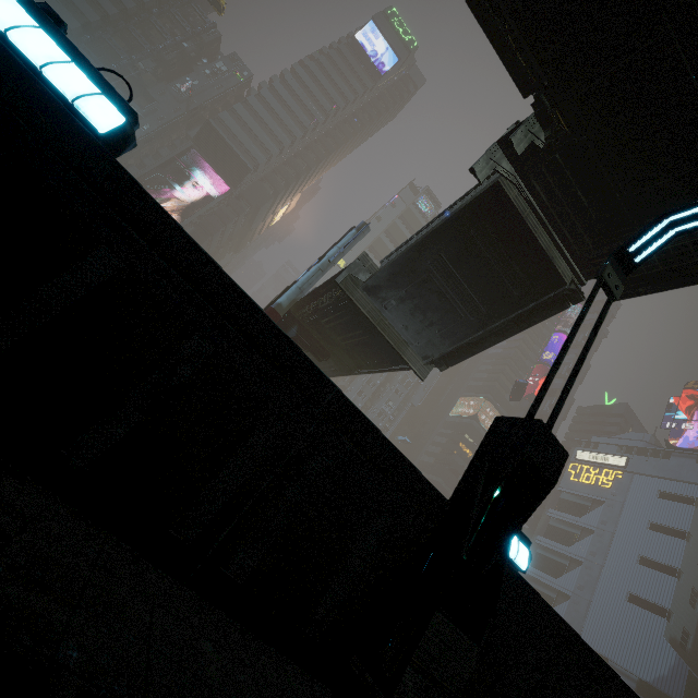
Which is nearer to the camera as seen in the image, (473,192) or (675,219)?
(675,219)

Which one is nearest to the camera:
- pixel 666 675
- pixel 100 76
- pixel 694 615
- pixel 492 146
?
pixel 100 76

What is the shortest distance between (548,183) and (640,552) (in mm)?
71110

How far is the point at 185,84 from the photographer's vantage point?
5656 centimetres

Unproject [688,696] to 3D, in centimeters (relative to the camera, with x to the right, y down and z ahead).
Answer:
(4183, 4277, 4297)

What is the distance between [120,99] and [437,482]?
7958 centimetres

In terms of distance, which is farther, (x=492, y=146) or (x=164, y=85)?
(x=164, y=85)

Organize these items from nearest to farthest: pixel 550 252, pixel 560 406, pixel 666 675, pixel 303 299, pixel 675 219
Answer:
pixel 560 406 → pixel 675 219 → pixel 550 252 → pixel 303 299 → pixel 666 675

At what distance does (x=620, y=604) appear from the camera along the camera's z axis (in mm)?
52531

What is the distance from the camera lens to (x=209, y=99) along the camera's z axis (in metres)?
58.4

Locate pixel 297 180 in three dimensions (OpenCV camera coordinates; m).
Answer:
(-10.02, -32.59, 67.50)

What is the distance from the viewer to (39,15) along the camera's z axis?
8.91 feet

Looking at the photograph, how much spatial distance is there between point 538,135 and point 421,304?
242 inches

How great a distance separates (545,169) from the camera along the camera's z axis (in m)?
10.1

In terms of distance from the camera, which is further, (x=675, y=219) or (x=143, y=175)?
(x=143, y=175)

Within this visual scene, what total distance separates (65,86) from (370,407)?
67983mm

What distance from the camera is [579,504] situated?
6788cm

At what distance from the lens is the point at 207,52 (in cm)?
6116

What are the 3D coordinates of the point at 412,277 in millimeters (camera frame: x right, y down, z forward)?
(2357, -2639, 12891)

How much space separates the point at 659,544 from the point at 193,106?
102m

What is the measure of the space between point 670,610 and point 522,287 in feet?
217

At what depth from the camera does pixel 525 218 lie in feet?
35.9

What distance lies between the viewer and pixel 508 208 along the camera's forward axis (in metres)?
10.9
